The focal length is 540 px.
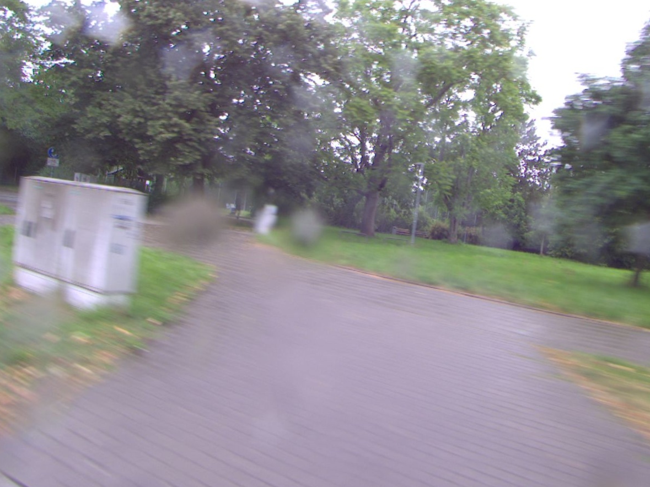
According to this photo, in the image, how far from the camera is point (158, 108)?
21956 millimetres

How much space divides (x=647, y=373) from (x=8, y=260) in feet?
27.7

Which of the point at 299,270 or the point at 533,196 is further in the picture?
the point at 533,196

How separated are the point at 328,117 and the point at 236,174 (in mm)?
11165

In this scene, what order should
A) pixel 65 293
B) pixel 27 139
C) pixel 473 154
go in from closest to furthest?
pixel 65 293 → pixel 27 139 → pixel 473 154

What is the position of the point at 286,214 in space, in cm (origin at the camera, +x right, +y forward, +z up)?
(-305, 4478, 230)

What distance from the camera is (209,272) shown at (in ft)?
30.7

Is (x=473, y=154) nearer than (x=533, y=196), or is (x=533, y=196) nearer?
(x=473, y=154)

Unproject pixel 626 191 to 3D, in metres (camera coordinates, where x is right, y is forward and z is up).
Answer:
(6.63, 11.46, 1.10)

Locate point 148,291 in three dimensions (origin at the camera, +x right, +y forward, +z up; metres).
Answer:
(-2.18, 6.99, -0.57)

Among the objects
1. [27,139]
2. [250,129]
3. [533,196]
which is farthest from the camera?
[533,196]

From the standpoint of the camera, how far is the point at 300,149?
29816 millimetres

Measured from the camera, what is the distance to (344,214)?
166 feet

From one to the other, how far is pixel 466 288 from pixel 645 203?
16.9 feet

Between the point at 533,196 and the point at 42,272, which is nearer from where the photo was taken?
the point at 42,272

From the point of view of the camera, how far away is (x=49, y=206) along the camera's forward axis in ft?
21.9

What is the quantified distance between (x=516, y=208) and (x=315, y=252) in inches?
2040

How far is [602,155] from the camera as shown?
40.5 feet

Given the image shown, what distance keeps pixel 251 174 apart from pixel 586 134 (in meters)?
14.8

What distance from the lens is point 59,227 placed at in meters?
6.53

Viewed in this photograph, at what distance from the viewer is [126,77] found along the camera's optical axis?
22.5m

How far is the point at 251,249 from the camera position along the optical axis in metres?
14.3

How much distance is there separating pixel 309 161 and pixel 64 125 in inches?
487
